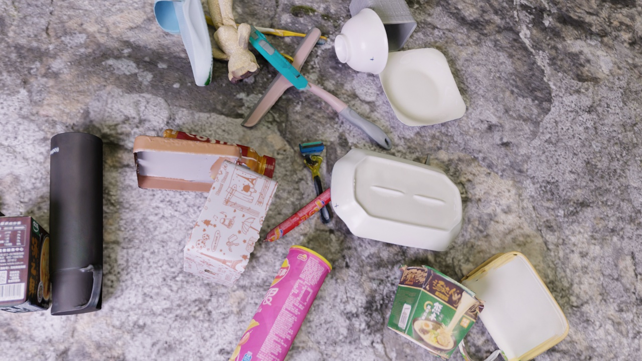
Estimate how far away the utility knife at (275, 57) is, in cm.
80.2
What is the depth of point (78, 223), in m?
0.59
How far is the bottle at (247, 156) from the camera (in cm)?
72.2
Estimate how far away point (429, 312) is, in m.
0.66
